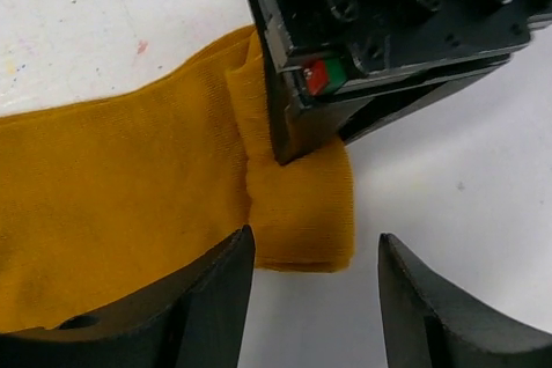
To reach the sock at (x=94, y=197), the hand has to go left.
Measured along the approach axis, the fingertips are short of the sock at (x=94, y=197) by 0.023 m.
